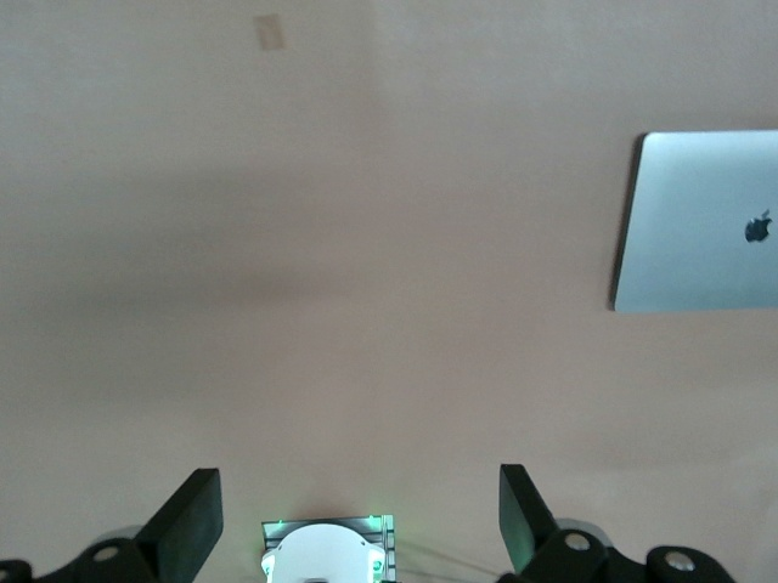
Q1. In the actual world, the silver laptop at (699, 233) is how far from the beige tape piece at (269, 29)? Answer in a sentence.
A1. It comes to 0.517 m.

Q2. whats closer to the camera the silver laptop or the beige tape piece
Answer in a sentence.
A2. The beige tape piece is in front.

